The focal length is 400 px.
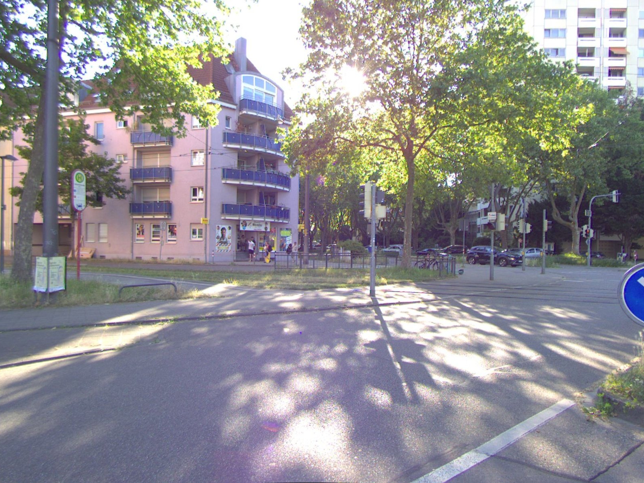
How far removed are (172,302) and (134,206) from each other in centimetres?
2427

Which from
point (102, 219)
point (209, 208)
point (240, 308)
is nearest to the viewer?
point (240, 308)

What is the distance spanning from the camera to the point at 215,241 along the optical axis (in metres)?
30.9

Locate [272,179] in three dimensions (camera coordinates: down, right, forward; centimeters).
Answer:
(-506, -423, 3356)

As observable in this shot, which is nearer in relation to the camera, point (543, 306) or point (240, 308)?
point (240, 308)

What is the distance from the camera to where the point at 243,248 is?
1329 inches

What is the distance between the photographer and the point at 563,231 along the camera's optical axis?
52579 mm

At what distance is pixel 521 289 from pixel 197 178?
24.3 m

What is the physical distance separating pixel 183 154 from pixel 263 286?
67.3 ft

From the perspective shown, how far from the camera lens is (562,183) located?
1634 inches

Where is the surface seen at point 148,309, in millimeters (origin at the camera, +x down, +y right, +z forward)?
(1498, -3972, 8962)

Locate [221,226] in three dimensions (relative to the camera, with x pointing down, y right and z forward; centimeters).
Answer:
(-113, -796, 3117)

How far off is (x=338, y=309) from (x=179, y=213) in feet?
81.3

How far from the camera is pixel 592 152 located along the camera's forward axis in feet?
116

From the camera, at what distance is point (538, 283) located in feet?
53.6

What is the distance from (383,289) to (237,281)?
18.3 ft

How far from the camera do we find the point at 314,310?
9.29m

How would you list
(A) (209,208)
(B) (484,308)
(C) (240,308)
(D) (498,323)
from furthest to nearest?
(A) (209,208) → (B) (484,308) → (C) (240,308) → (D) (498,323)

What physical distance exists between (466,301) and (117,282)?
10923 millimetres

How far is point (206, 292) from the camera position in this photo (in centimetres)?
1203

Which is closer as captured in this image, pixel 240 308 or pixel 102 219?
pixel 240 308

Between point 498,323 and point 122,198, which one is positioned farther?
point 122,198

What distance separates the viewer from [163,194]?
105ft
